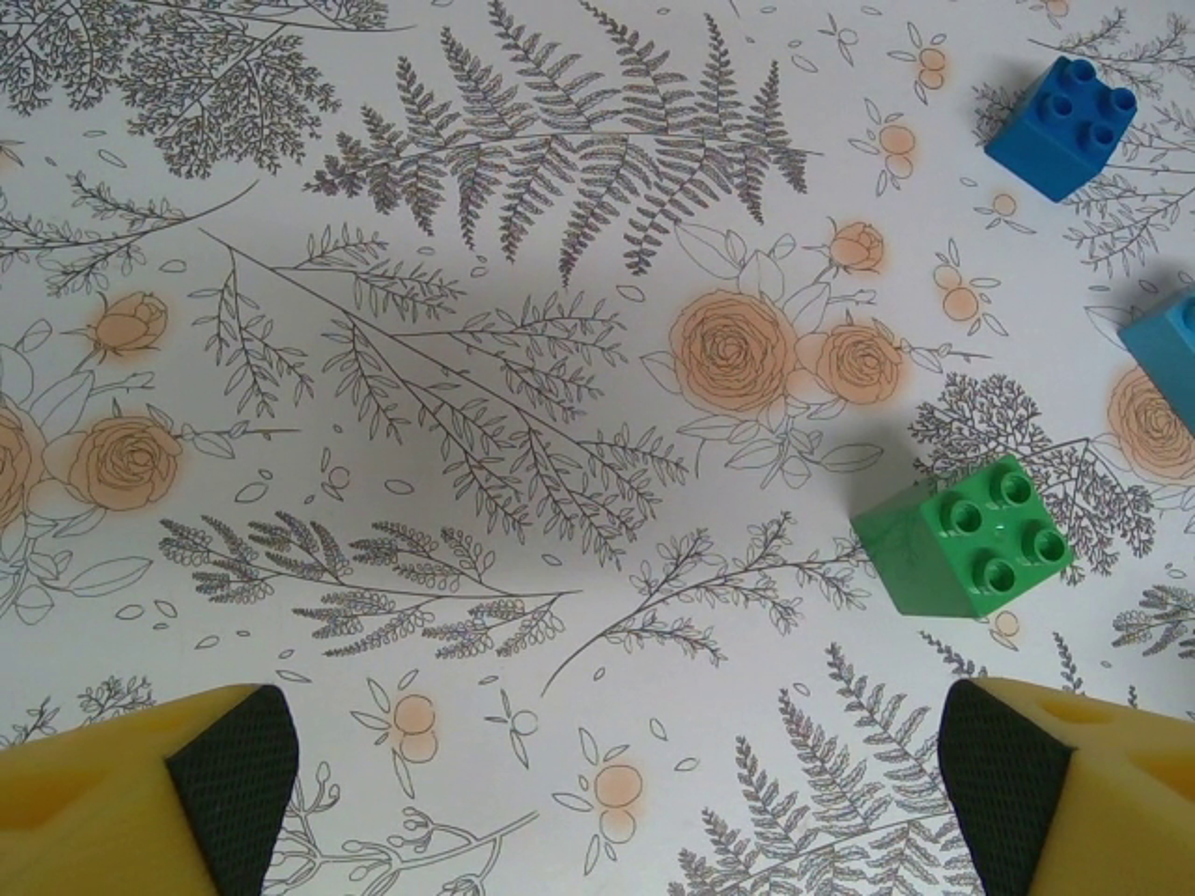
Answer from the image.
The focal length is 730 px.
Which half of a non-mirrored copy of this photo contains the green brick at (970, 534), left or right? Right
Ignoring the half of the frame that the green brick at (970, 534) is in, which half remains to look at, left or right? Left
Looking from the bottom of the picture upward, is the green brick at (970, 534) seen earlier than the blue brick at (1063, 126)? Yes
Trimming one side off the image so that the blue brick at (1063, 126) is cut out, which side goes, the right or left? Right
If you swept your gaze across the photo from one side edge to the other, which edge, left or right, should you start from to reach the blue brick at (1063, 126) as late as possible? Left
